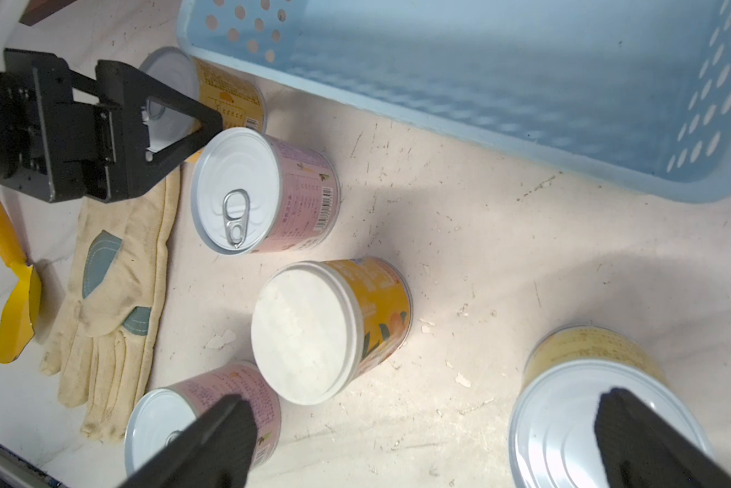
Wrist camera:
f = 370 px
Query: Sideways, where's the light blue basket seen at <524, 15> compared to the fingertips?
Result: 6.3 cm right
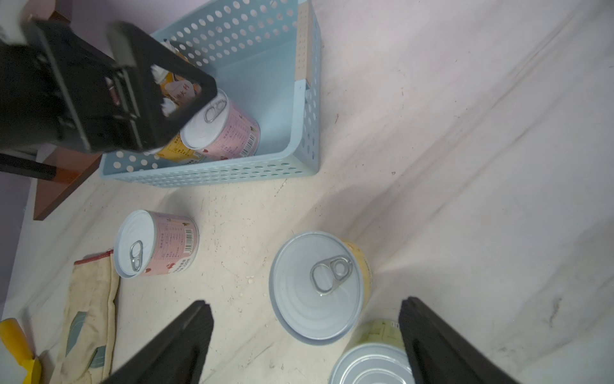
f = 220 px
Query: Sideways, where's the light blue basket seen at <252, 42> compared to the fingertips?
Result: 7.7 cm left
